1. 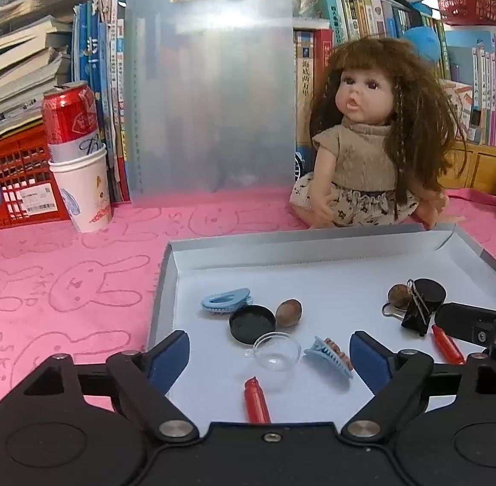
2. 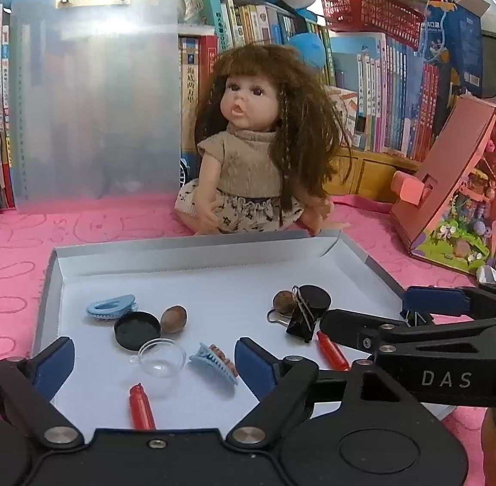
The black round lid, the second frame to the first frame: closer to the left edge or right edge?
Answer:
right edge
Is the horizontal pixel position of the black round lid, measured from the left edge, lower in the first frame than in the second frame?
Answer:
no
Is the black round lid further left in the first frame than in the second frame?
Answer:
no
